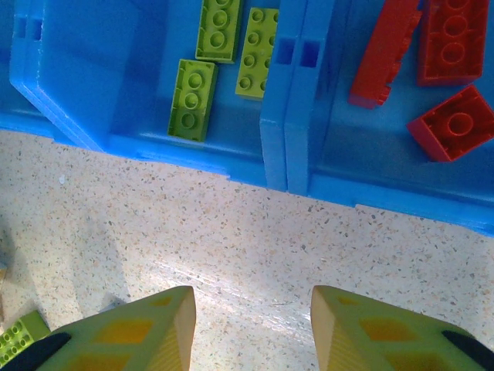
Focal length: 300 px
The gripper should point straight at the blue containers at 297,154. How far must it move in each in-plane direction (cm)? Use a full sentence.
Aligning the claw with the blue containers at 297,154 in the tool frame takes 2.2 cm to the right and 2.1 cm up.

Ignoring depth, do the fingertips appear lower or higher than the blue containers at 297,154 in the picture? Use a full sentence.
In the picture, the fingertips appear lower than the blue containers at 297,154.

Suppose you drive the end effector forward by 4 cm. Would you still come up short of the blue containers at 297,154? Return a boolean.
true

